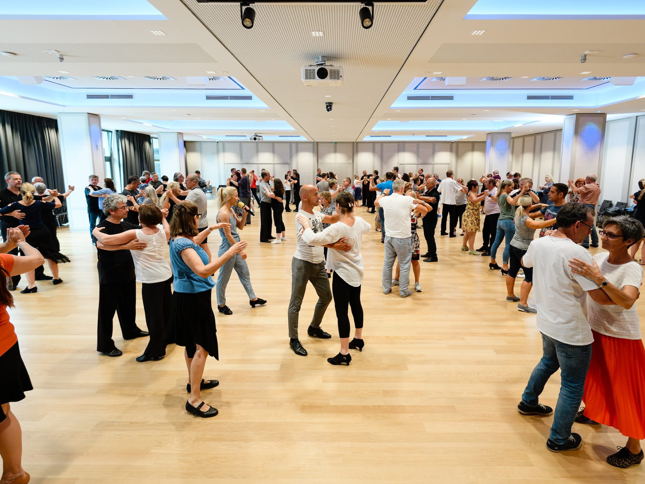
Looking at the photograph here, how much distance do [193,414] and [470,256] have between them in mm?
6527

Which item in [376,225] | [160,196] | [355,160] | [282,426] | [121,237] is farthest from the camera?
[355,160]

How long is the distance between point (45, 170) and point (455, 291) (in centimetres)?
1346

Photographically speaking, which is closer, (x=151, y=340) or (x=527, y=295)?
(x=151, y=340)

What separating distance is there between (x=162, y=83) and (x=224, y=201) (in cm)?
624

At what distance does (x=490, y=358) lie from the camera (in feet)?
12.0

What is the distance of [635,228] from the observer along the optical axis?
2084 mm

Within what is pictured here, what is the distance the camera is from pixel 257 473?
7.51 ft

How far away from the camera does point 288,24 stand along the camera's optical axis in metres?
4.07

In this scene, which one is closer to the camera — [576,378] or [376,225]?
[576,378]

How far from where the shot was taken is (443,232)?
34.6ft

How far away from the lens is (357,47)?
15.9ft

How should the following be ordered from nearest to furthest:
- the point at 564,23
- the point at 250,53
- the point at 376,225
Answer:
the point at 564,23, the point at 250,53, the point at 376,225

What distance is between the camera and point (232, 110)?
11.0m

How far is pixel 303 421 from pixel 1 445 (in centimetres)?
172

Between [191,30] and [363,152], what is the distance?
1903 cm

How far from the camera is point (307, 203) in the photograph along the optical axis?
3.56m

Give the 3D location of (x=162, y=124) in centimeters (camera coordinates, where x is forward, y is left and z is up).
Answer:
(1663, 678, 497)

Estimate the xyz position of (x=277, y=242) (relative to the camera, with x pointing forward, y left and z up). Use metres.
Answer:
(9.49, 1.09, 0.00)

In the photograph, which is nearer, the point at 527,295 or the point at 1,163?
the point at 527,295

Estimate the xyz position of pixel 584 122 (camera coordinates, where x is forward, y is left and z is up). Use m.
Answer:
(10.61, -7.08, 3.23)

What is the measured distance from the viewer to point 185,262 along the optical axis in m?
2.54

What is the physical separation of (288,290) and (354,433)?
126 inches
